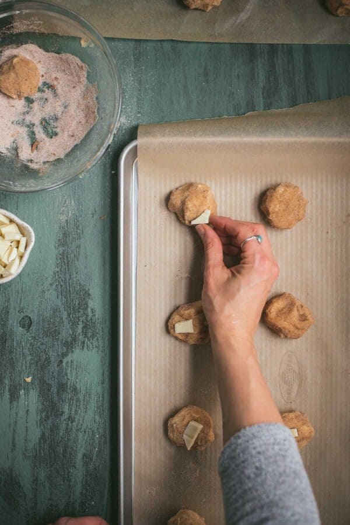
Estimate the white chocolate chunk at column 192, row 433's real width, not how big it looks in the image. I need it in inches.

About 0.6 inches, judging by the image.

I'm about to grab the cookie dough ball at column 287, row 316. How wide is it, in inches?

2.0 inches, roughly.

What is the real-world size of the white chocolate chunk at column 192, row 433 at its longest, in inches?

It's about 1.2 inches long.

